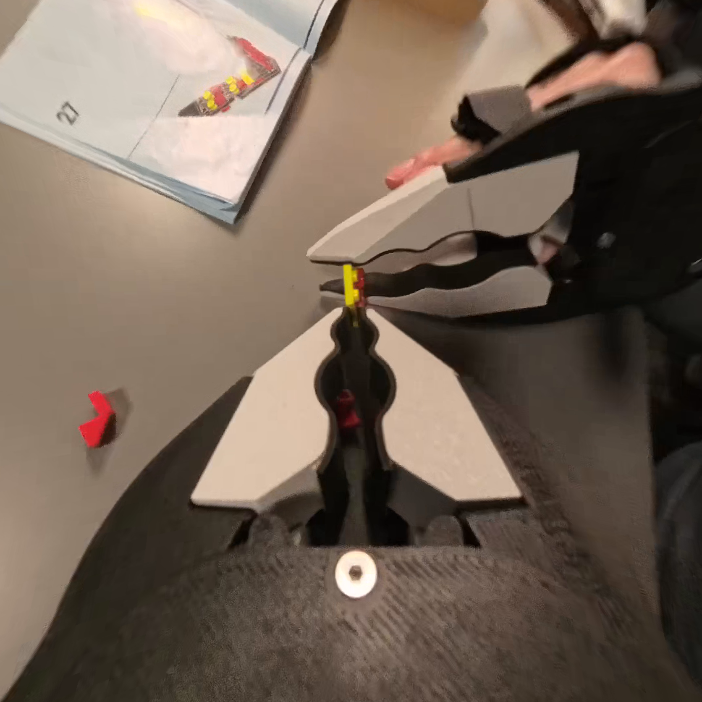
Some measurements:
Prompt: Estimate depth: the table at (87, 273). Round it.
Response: Roughly 5 inches

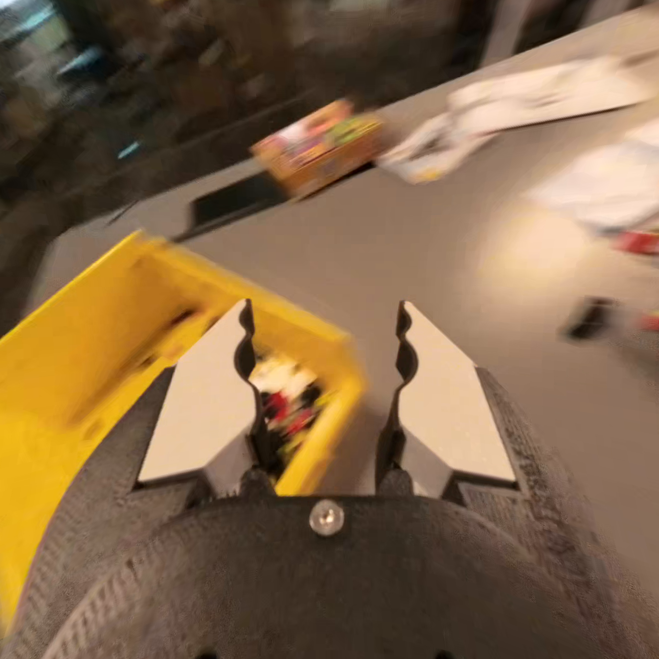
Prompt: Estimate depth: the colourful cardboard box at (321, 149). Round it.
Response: Roughly 16 inches

